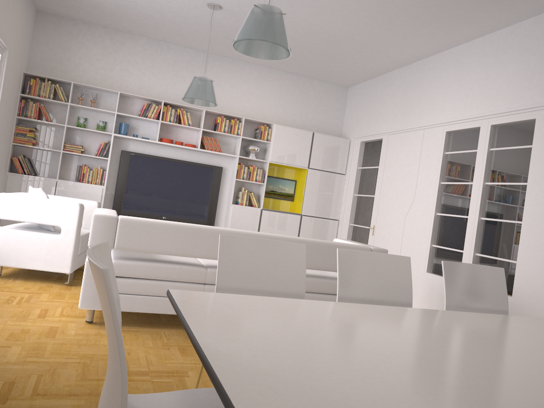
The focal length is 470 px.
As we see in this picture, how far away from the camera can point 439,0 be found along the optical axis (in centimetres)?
499

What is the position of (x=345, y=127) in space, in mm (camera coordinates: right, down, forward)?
(1373, -1248, 8790)

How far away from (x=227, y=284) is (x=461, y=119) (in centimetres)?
455

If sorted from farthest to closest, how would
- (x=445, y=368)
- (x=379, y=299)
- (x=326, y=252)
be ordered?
1. (x=326, y=252)
2. (x=379, y=299)
3. (x=445, y=368)

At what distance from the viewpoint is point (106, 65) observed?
295 inches

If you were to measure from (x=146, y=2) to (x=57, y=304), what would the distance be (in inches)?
161

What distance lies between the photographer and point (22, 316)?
3559mm

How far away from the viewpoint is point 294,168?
8423mm

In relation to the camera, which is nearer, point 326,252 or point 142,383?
point 142,383

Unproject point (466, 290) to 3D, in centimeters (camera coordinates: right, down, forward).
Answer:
(117, 58, 282)

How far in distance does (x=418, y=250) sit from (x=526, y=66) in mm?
2573

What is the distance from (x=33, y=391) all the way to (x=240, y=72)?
6.64 m

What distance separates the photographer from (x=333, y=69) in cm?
792

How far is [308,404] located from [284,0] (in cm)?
532

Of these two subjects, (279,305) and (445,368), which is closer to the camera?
(445,368)

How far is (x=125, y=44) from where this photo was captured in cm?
757

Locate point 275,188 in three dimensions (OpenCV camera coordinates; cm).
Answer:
(7, -10, 838)

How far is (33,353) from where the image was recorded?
9.43 feet

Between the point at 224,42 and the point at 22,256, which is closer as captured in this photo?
the point at 22,256

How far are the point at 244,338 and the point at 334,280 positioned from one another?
3003 millimetres

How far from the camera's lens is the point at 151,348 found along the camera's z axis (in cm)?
327

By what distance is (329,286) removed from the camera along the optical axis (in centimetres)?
422

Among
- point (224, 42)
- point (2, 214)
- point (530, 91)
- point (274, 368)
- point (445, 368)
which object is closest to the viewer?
point (274, 368)
